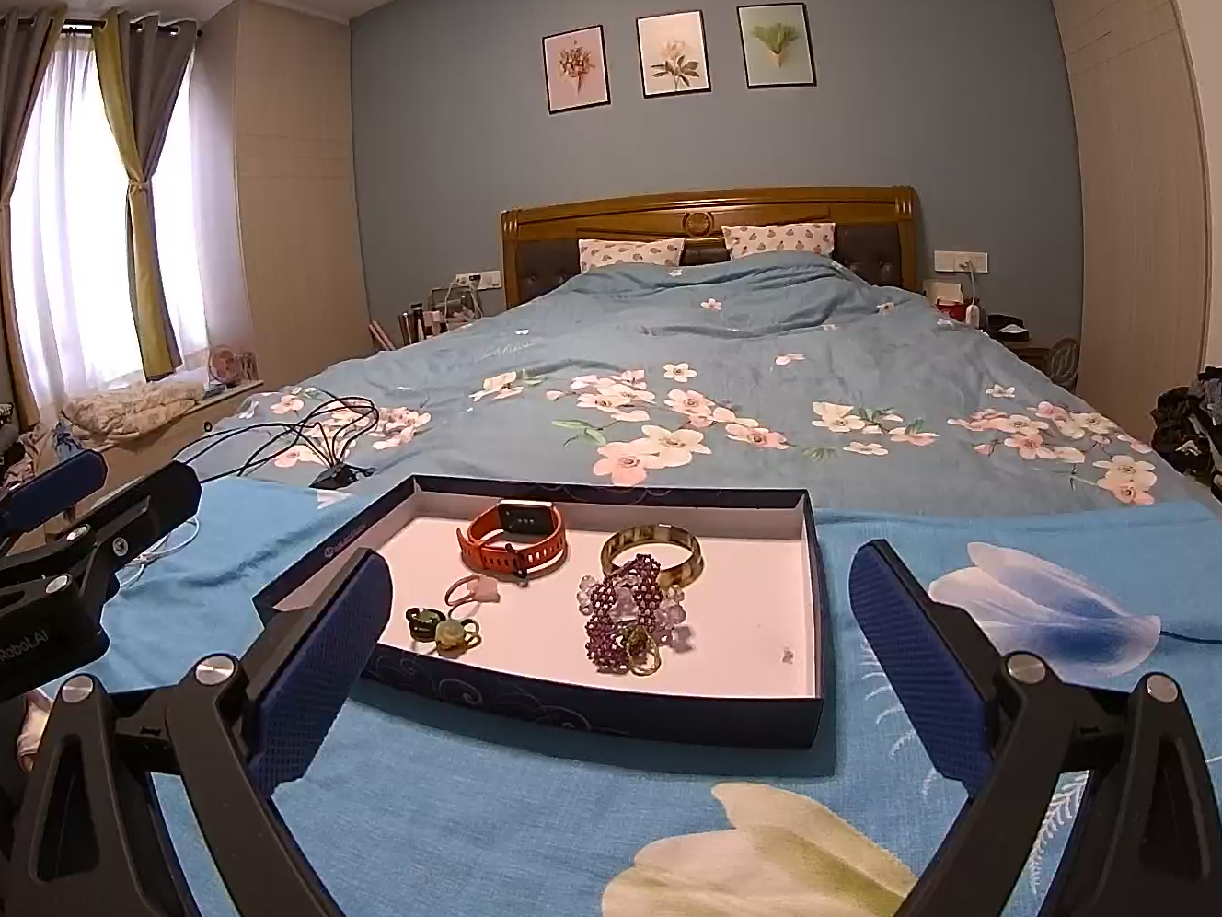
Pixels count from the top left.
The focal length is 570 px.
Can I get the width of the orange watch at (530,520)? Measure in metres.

0.070

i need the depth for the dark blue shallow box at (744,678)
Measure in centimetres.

23.7

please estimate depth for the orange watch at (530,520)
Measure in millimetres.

379

